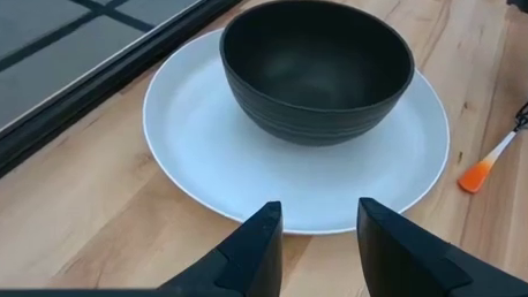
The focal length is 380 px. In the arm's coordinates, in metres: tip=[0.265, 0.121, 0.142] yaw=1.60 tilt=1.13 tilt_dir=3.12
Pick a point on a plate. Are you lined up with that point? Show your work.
Plate: at (188, 159)
Going straight down, the gripper lands: below the image
Gap right in the image ≈ -0.073 m
Gap up in the image ≈ 0.138 m
Image right, in the arm's axes = (cos(yaw), sin(yaw)) = (cos(1.60), sin(1.60)) = (-0.029, 1.000)
Image up, in the arm's axes = (-sin(yaw), cos(yaw)) = (-1.000, -0.029)
Move = gap right · image right + gap up · image up = -0.073 · (-0.029, 1.000) + 0.138 · (-1.000, -0.029) = (-0.136, -0.077) m
Target = tip + move = (0.265, 0.121) + (-0.136, -0.077) = (0.129, 0.044) m
Length of the move = √((-0.136)² + (-0.077)²) = 0.156 m
Lined up (within 0.02 m)? 0.156 ≥ 0.02, so no
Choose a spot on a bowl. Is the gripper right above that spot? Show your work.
Bowl: at (314, 67)
Going straight down, the gripper lands: below the image
Gap right in the image ≈ 0.026 m
Gap up in the image ≈ 0.230 m
Image right, in the arm's axes = (cos(yaw), sin(yaw)) = (cos(1.60), sin(1.60)) = (-0.029, 1.000)
Image up, in the arm's axes = (-sin(yaw), cos(yaw)) = (-1.000, -0.029)
Move = gap right · image right + gap up · image up = 0.026 · (-0.029, 1.000) + 0.230 · (-1.000, -0.029) = (-0.231, 0.019) m
Target = tip + move = (0.265, 0.121) + (-0.231, 0.019) = (0.034, 0.140) m
Length of the move = √((-0.231)² + 0.019²) = 0.232 m
Lined up (within 0.02 m)? 0.232 ≥ 0.02, so no
